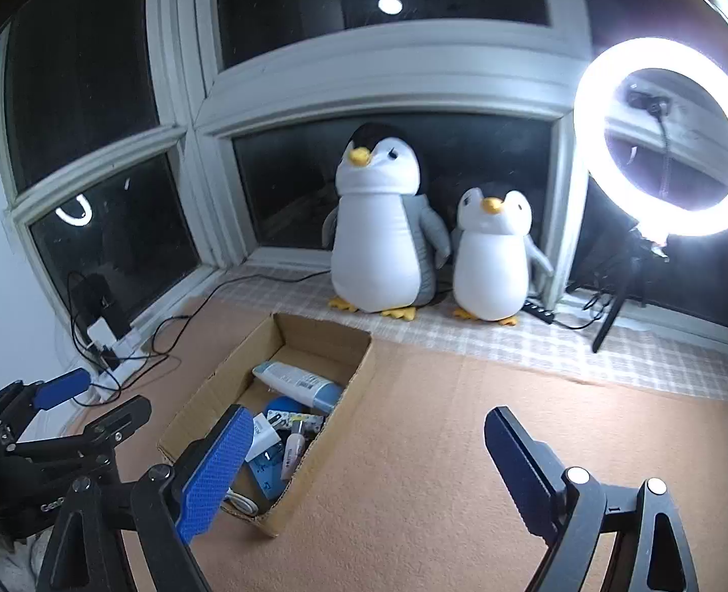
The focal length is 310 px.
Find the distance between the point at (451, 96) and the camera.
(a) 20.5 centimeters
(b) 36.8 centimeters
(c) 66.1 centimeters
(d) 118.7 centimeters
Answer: b
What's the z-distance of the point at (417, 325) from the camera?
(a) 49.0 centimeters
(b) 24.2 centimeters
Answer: a
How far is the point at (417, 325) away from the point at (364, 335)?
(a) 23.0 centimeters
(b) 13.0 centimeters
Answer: b
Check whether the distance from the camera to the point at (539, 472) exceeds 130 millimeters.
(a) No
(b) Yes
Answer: a
